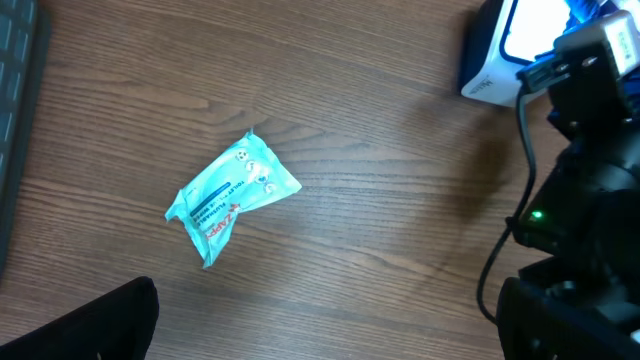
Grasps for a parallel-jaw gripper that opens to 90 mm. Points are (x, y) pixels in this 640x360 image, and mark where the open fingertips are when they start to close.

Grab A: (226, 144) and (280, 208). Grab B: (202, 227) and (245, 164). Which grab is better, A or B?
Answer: A

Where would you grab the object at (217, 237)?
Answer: [[200, 162], [252, 222]]

